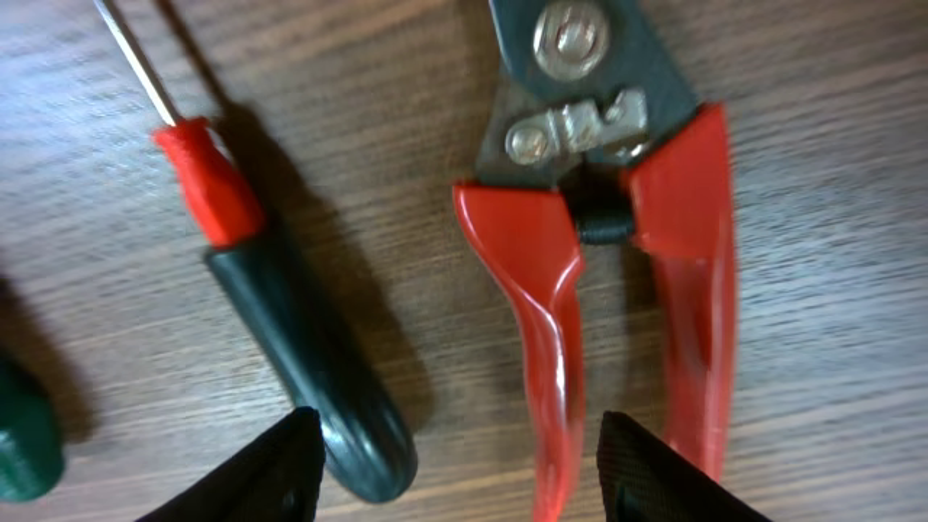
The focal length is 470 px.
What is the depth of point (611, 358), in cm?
12.0
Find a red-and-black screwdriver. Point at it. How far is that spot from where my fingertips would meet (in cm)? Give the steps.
Where the fingertips would meet: at (458, 432), depth ≈ 9.5 cm
Red-and-black screwdriver: at (292, 318), depth ≈ 9.9 cm
Ahead = object depth - fingertip depth = 9.9 - 9.5 = 0.4 cm
Right of the fingertips ≈ -3.5 cm
Down from the fingertips ≈ -2.2 cm
Distance = √(ahead² + right² + down²) = √(0.4² + (-3.5)² + (-2.2)²) = 4.2 cm
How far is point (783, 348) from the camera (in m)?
0.118
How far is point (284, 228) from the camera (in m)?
0.100
